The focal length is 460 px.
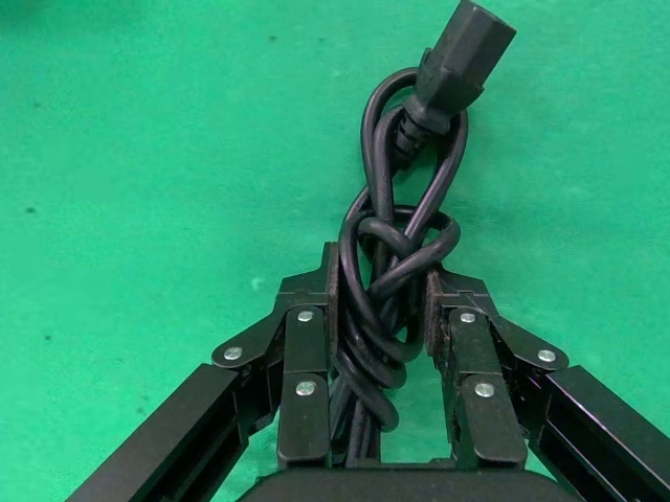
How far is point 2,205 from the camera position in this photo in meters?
0.190

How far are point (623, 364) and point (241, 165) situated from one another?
16.3cm

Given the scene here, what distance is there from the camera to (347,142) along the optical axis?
0.171 meters

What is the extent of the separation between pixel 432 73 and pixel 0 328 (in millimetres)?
199

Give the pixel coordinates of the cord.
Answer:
(394, 261)

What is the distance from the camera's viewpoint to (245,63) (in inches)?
6.82

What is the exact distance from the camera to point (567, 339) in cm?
16.6

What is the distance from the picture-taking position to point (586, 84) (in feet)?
0.513

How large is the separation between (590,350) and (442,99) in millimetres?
108

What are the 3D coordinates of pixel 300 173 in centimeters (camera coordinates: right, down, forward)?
(-1.3, -3.0, 17.4)

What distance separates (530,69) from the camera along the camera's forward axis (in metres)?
0.159

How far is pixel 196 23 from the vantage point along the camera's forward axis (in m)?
0.174

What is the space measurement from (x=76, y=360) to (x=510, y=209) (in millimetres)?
184

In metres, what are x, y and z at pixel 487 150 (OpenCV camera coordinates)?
(0.056, -0.037, 0.165)

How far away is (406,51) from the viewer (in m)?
0.166
